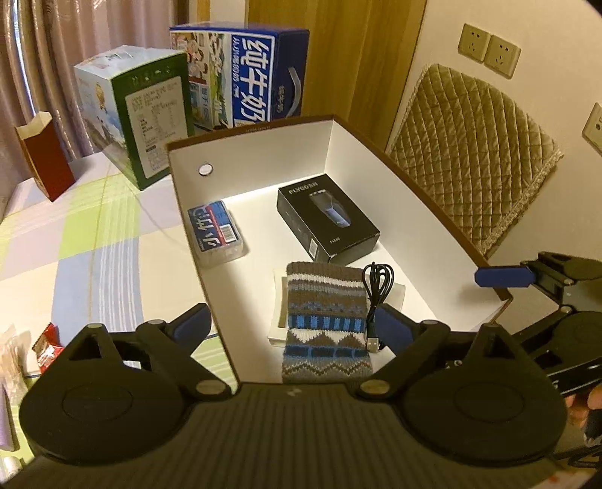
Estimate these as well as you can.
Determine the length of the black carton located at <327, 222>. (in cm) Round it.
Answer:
13 cm
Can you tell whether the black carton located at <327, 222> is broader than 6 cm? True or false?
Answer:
true
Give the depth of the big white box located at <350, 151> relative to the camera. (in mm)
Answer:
387 mm
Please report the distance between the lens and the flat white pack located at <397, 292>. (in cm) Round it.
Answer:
31 cm
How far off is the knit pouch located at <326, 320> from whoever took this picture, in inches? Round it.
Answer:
10 in
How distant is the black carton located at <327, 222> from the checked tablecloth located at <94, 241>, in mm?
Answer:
342 mm
